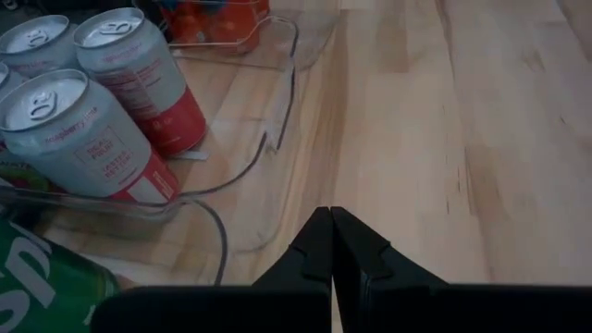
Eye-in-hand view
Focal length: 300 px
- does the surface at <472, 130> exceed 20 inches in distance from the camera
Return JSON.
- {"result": false}
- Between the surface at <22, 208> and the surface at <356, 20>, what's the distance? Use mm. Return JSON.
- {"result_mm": 445}
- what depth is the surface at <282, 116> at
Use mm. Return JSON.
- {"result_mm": 324}
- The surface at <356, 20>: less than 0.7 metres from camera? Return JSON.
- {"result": true}
